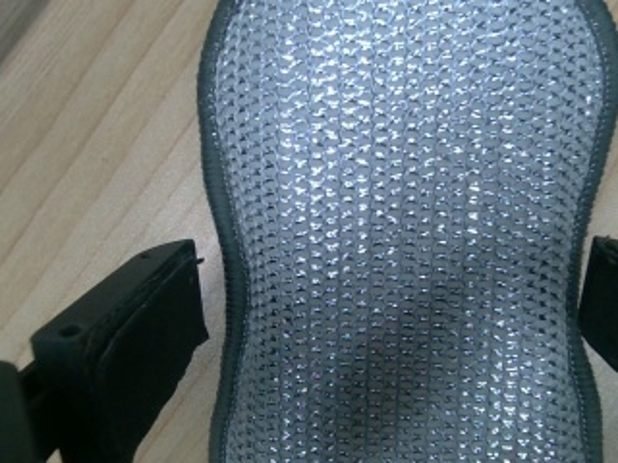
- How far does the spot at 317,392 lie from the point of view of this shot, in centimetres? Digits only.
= 10.0
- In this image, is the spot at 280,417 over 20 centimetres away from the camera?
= Nope.
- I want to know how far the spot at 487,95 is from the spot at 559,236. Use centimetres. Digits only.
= 3.5
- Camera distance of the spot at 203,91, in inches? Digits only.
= 4.0
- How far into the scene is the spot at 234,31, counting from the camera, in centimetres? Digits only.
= 9.7
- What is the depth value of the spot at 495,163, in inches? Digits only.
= 3.5
